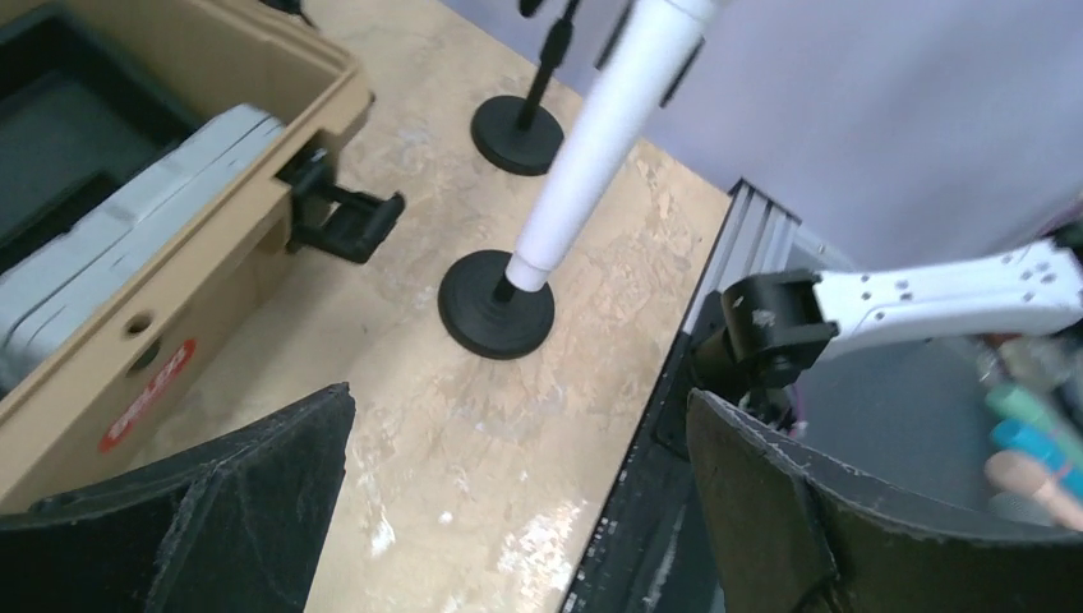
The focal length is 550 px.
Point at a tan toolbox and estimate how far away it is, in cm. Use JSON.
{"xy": [227, 51], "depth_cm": 37.4}
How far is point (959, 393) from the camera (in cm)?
67.6
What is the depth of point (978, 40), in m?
0.52
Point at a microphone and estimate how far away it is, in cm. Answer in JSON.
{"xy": [1017, 473], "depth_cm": 58.8}
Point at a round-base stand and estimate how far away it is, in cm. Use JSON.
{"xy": [498, 326], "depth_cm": 48.7}
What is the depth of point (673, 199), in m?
0.67
